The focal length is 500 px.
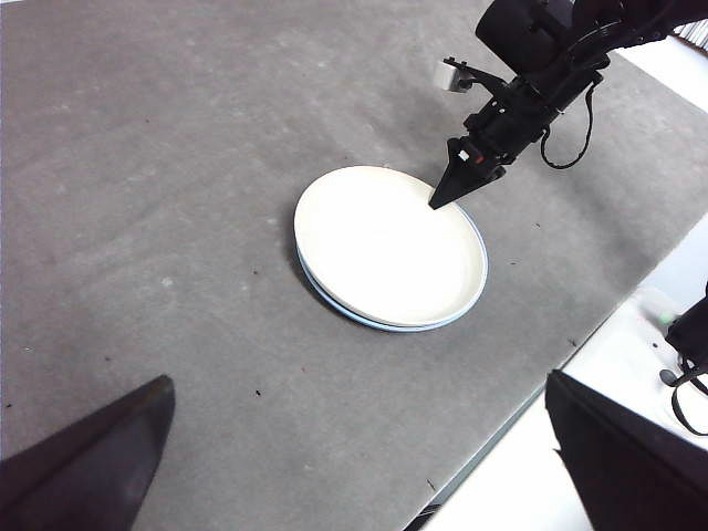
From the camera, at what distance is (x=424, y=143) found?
66.6 centimetres

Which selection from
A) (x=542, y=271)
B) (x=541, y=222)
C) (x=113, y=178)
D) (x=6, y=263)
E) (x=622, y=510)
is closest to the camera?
(x=622, y=510)

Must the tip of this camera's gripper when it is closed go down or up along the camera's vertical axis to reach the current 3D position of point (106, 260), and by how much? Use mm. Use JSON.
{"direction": "up", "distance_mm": 35}

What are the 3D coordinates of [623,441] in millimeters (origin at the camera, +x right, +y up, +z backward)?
(46, -31, -90)

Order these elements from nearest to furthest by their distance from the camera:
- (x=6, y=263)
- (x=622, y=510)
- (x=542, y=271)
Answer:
1. (x=622, y=510)
2. (x=6, y=263)
3. (x=542, y=271)

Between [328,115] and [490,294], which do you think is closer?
[490,294]

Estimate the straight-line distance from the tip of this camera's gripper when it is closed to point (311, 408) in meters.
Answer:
0.313

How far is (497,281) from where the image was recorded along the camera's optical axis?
21.65 inches

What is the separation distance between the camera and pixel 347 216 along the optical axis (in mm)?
539

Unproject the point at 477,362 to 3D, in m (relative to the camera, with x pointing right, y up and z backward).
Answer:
(0.111, -0.093, -0.483)

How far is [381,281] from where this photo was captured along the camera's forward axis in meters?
0.499

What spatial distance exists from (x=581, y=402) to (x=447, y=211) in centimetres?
47.9

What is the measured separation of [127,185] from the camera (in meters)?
0.518

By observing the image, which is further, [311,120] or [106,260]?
[311,120]

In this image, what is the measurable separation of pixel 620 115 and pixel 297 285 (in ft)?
2.075

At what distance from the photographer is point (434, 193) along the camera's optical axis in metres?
0.577

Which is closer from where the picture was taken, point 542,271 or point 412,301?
point 412,301

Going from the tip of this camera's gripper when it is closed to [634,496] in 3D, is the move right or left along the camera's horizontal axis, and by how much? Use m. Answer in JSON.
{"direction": "right", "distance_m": 0.047}

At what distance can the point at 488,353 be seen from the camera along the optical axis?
1.615 ft

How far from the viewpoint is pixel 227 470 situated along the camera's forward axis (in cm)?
37.9

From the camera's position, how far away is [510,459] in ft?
1.419

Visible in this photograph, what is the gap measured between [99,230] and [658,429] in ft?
1.627

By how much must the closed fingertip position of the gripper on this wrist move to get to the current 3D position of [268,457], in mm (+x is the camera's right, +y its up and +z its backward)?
(-74, -119, -268)

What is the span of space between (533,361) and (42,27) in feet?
2.344

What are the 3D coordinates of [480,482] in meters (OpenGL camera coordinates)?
(0.098, -0.179, -0.416)

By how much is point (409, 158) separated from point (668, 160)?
1.377ft

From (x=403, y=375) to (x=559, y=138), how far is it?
47.2 cm
